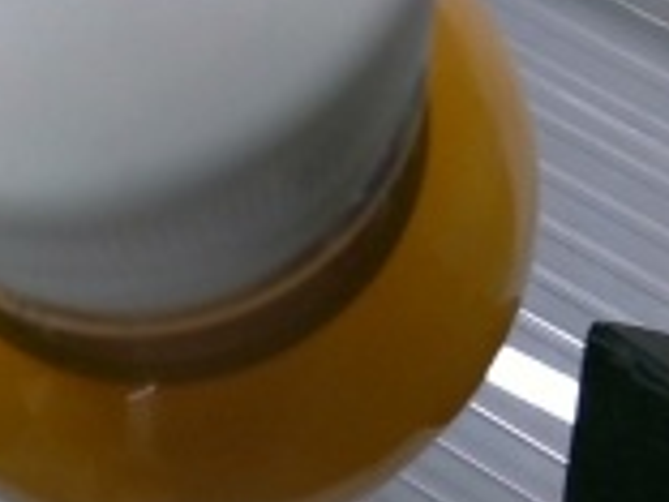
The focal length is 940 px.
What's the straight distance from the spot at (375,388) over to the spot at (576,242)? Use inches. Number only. 5.9
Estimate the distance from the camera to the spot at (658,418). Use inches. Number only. 3.6
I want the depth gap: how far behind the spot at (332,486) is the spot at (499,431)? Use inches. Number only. 5.0
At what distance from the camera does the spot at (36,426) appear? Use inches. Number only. 2.7
